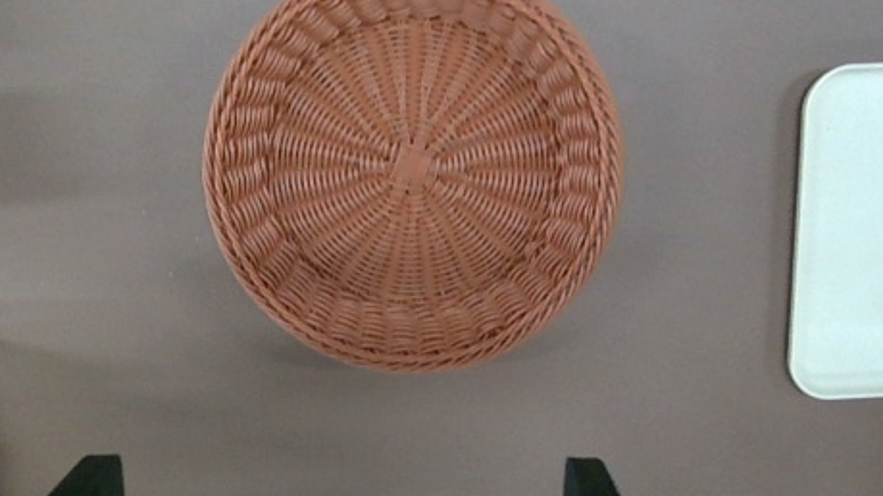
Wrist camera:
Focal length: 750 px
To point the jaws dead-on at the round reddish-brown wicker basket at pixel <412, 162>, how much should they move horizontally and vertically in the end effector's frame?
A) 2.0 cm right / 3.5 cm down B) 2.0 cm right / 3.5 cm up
B) 2.0 cm right / 3.5 cm up
